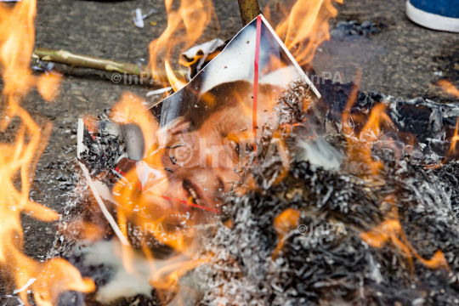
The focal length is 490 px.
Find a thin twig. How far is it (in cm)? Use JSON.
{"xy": [99, 64], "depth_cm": 96.6}
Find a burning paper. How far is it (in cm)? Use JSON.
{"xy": [189, 144], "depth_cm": 61.8}
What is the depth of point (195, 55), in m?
0.884
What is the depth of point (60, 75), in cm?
98.7
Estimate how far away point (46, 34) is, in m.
1.059
